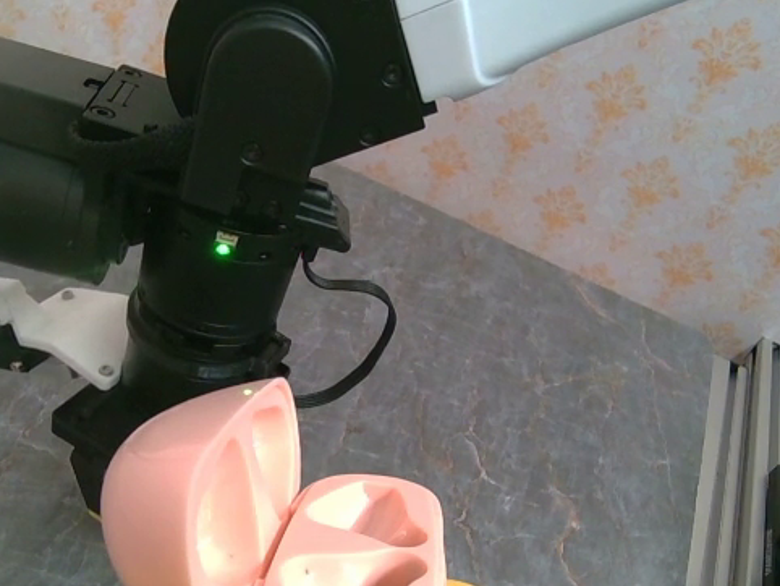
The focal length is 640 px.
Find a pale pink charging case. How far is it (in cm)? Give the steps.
Position in the image: (334, 575)
Edge pixels: (120, 576), (445, 576)
Span in the image = 445 - 120 = 325 px
Real span: about 3.6 cm
Depth = focal length * real span / span in the image = 640 * 3.6 / 325 = 7.1 cm
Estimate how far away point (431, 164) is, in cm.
74.3
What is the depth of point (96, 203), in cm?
20.4
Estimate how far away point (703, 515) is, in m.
0.449
